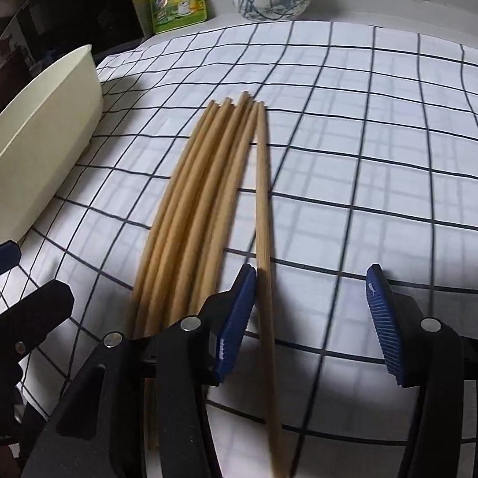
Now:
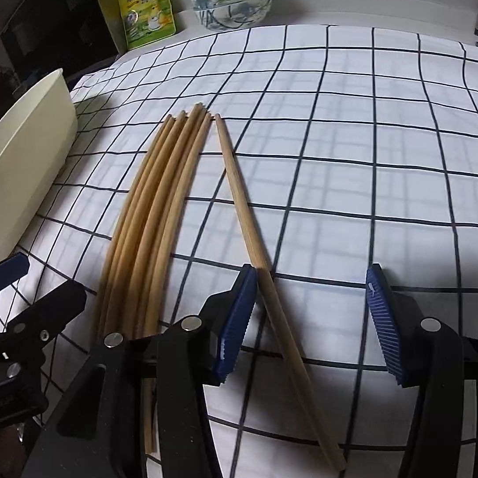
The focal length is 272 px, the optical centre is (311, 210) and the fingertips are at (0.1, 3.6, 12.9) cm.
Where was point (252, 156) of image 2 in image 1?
[308, 151]
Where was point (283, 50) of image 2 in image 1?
[328, 47]
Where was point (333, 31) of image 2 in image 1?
[380, 33]
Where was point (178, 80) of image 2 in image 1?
[217, 67]
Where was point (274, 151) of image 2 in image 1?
[330, 147]
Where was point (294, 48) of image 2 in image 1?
[340, 45]
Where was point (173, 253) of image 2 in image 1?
[226, 246]
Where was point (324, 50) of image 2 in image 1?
[370, 51]
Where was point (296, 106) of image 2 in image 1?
[347, 104]
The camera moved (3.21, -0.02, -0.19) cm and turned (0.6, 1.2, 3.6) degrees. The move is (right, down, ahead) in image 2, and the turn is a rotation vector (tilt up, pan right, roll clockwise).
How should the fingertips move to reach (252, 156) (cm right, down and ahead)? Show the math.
Same point in image 1: (308, 151)
Lens distortion: small
Without the rotation = (308, 151) rotated by (-0.6, -1.2, -3.6) degrees = (299, 154)
Parallax in x = 299 - 252 = 47 px
Pixels from centre = 299 - 311 = -12 px
Depth = (focal length × move right - pixels from centre × move ahead) / parallax = (272 × 3.21 - (-12) × (-0.19)) / 47 = (873.12 - 2.28) / 47 = 870.84 / 47 = 18.5 cm
Right of the camera ≈ -4.1 cm
Down from the camera ≈ -3.8 cm
From the fingertips = (right, down, depth) - fingertips = (-4.1, -3.8, 18.5) - (0.1, 3.6, 12.9) = (-4.2, -7.4, 5.6) cm
Would closing now pinch that exact spot? no
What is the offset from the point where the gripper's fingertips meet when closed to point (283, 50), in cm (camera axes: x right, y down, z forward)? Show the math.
Same point in image 1: (328, 47)
Lens distortion: too large to triangulate
Depth by eye ≈ 25.5 cm
Right of the camera ≈ -3.0 cm
Down from the camera ≈ -17.2 cm
From the fingertips = (right, down, depth) - fingertips = (-3.0, -17.2, 25.5) - (0.1, 3.6, 12.9) = (-3.1, -20.8, 12.6) cm
Would closing now pinch that exact spot? no
